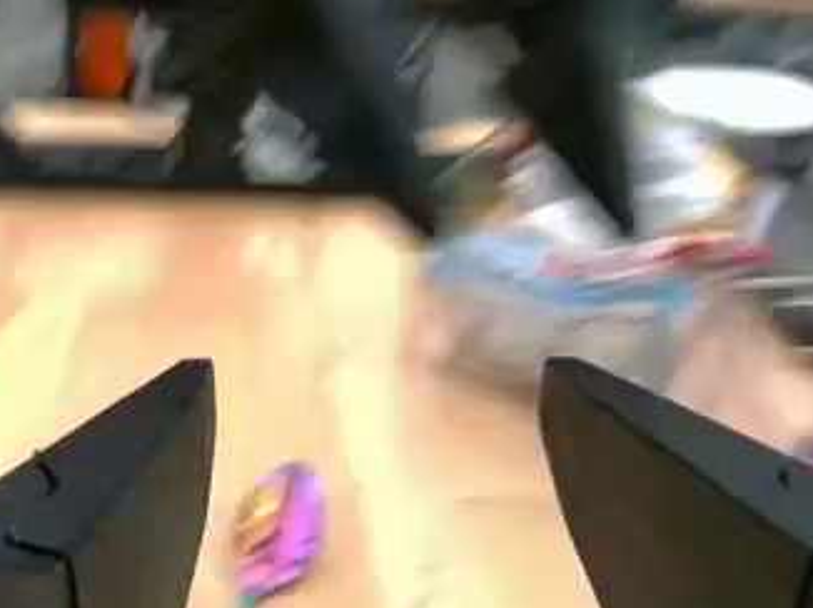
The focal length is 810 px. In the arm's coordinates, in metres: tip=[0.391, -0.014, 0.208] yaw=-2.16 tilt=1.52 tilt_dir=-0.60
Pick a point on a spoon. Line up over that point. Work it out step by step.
Spoon: pixel (275, 524)
Where the gripper would land: below the picture
Offset right in the picture ≈ -0.011 m
Offset up in the picture ≈ 0.179 m
Picture right, in the arm's axes = (cos(yaw), sin(yaw)) = (cos(-2.16), sin(-2.16)) = (-0.556, -0.831)
Picture up, in the arm's axes = (-sin(yaw), cos(yaw)) = (0.831, -0.556)
Move = offset right × picture right + offset up × picture up = -0.011 × (-0.556, -0.831) + 0.179 × (0.831, -0.556) = (0.155, -0.090) m
Target = tip + move = (0.391, -0.014) + (0.155, -0.090) = (0.546, -0.104) m
Distance to move = √(0.155² + (-0.090)²) = 0.179 m
Lined up already (within 0.02 m)? 0.179 ≥ 0.02, so no
